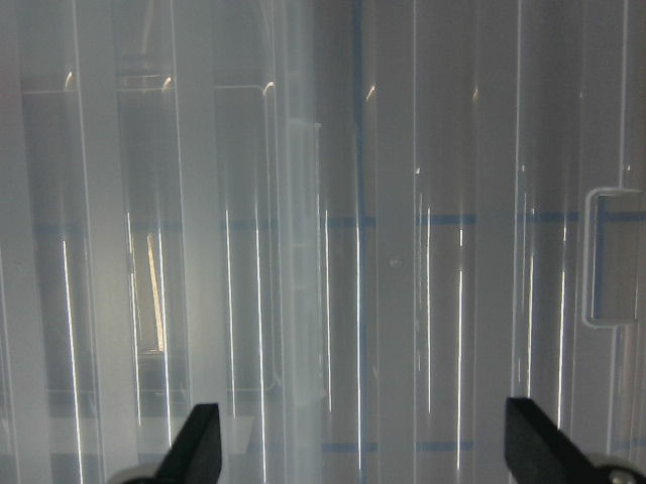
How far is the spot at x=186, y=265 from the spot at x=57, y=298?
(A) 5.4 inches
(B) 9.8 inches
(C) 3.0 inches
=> (A) 5.4 inches
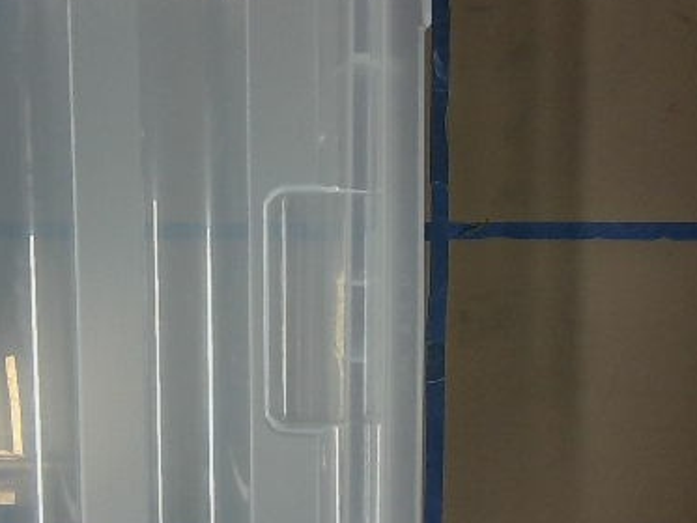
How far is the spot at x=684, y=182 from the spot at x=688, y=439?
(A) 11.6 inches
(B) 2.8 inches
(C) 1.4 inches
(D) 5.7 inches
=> (D) 5.7 inches
